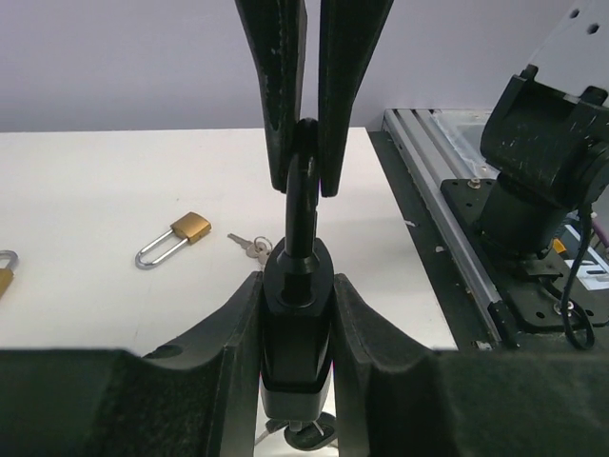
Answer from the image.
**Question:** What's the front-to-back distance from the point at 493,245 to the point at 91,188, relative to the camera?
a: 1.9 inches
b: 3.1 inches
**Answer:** b

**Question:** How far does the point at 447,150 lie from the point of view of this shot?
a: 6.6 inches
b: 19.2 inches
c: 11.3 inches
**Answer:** b

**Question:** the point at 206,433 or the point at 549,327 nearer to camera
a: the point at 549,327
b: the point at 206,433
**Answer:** b

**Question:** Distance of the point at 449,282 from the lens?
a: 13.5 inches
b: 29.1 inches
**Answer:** a

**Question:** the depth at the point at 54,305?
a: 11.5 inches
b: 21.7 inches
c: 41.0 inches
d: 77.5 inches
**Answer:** a

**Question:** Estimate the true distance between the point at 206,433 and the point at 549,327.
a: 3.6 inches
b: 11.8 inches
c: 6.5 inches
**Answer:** b

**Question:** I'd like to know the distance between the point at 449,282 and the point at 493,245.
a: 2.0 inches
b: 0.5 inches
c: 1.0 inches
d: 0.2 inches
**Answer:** a

